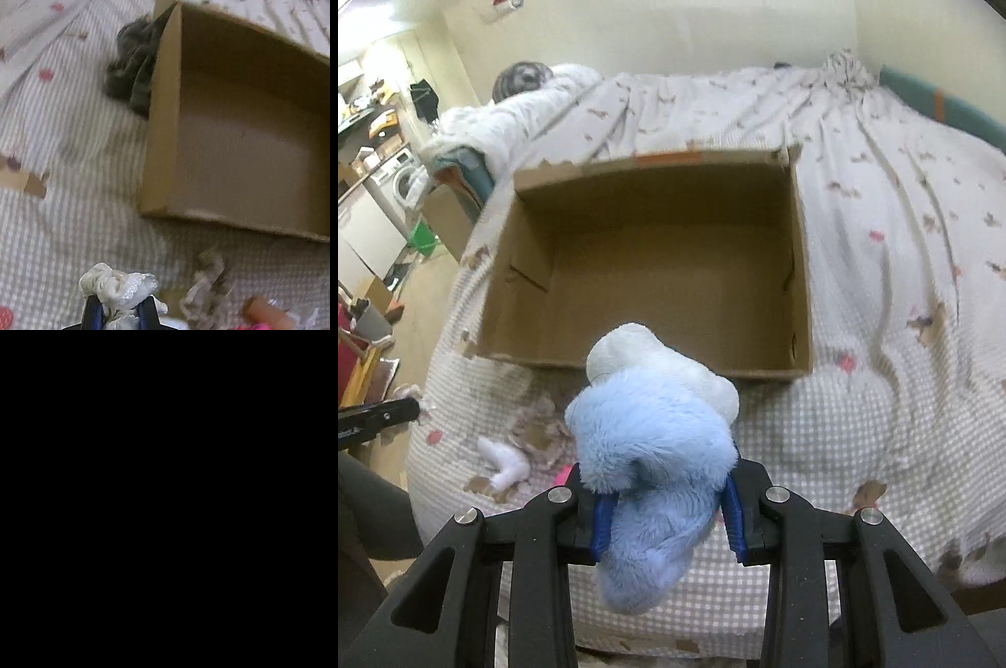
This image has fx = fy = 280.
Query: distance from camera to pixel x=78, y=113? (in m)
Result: ~0.321 metres
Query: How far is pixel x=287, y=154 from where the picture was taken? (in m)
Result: ~0.341 metres
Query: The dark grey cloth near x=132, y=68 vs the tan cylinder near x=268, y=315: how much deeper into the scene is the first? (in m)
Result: ~0.102 metres
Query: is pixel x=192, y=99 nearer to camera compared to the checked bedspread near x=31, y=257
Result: no
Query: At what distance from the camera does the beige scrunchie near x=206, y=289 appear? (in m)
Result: ~0.205 metres
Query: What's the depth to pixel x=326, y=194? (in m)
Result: ~0.344 metres
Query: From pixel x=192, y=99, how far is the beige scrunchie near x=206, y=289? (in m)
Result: ~0.208 metres
